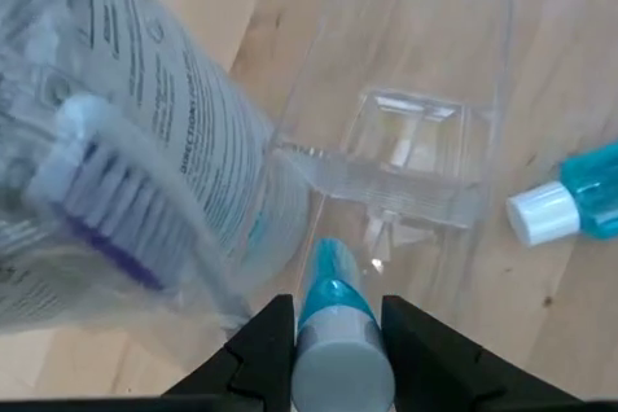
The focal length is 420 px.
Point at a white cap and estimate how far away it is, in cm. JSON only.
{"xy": [544, 218], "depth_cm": 16.6}
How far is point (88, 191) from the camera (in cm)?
6.9
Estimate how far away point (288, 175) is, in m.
0.184
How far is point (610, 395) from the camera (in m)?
0.172
